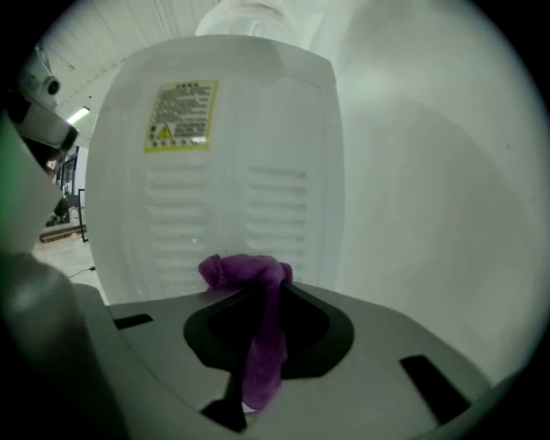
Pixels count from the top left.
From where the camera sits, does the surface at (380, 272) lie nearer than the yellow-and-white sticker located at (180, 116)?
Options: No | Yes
No
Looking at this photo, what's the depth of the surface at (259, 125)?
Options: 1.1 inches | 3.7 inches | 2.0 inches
3.7 inches
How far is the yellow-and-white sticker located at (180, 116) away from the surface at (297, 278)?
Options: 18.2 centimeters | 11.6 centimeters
18.2 centimeters
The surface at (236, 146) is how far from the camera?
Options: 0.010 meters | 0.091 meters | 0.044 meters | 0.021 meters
0.091 meters
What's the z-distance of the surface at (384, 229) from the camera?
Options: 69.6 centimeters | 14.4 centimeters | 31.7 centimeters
14.4 centimeters
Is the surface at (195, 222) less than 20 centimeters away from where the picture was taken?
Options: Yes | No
Yes
